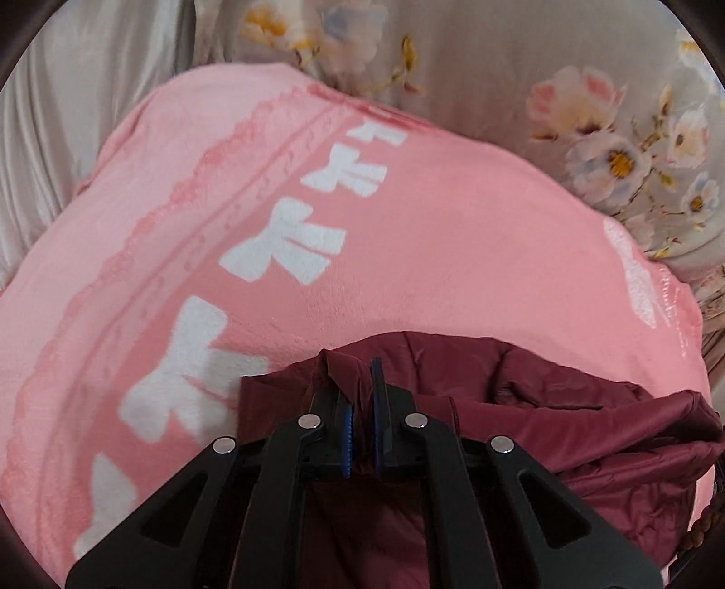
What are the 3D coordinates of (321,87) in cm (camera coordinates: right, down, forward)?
(-7.8, -39.4, 42.1)

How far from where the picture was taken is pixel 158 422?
0.426 ft

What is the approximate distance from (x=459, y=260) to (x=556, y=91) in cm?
37.2

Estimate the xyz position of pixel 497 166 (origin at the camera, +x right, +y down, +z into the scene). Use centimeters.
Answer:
(23.1, -22.0, 40.3)

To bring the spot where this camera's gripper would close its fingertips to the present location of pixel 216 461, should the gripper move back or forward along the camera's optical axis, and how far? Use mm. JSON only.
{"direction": "back", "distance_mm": 76}

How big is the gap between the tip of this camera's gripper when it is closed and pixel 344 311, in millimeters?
92

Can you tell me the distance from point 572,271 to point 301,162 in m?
0.402

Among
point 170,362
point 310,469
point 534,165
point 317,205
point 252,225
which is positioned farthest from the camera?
point 534,165

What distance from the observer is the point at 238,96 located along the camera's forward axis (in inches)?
12.40

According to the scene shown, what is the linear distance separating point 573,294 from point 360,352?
305mm

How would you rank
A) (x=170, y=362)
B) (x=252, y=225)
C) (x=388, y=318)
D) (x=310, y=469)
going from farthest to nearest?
(x=252, y=225) → (x=388, y=318) → (x=170, y=362) → (x=310, y=469)

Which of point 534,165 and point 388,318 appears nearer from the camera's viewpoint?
point 388,318

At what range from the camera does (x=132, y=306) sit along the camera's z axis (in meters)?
0.173

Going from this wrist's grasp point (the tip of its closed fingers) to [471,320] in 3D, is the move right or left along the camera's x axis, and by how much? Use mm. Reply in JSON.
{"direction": "right", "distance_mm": 99}

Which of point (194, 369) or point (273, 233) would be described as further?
point (273, 233)

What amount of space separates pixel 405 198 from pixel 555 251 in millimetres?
231

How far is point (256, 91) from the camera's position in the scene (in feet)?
1.089

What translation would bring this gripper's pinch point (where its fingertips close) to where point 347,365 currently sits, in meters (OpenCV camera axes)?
(-0.005, -0.008, -0.028)

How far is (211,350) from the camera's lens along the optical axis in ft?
0.562

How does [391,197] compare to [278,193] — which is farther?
[391,197]

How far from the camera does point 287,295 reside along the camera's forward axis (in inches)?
8.43

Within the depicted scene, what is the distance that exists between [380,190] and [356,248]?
111 millimetres

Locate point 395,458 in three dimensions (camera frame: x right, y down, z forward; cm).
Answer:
(0.9, 4.2, 6.3)

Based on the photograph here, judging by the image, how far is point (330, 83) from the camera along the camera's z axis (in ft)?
1.398

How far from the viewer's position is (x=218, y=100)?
11.89 inches

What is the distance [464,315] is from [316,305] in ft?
0.433

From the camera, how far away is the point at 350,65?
38.1cm
